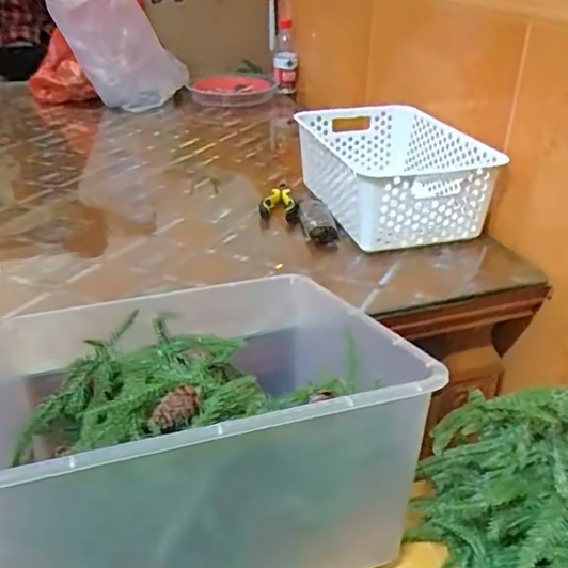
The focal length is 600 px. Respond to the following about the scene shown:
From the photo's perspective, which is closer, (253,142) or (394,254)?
(394,254)

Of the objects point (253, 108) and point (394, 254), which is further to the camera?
point (253, 108)

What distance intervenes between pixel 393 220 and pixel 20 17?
2123 mm

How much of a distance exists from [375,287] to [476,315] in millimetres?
133

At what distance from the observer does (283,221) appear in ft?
2.883

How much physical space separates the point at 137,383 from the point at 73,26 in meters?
1.327

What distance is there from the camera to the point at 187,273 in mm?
763

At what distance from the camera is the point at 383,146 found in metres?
1.049

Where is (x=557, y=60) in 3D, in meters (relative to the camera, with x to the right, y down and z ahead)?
(0.316, -0.258, 0.689)

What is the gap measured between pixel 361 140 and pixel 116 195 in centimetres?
44.0

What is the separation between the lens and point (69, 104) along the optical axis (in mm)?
1640

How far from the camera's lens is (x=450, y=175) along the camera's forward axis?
75.0 centimetres

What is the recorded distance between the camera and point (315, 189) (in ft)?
3.284

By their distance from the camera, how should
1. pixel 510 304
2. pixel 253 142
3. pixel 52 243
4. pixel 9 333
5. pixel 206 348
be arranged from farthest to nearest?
pixel 253 142
pixel 52 243
pixel 510 304
pixel 9 333
pixel 206 348

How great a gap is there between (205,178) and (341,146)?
254 mm

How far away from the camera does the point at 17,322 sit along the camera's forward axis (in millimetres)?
642

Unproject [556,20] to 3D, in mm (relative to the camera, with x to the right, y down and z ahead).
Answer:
(306, -295, 668)

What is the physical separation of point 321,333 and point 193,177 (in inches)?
22.62

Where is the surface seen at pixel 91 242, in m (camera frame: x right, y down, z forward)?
(-0.277, -0.059, 0.857)

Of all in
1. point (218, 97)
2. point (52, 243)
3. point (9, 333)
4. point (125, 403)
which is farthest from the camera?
point (218, 97)

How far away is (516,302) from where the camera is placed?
29.40 inches

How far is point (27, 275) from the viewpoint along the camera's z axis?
75.4cm

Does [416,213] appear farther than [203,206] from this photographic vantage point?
No
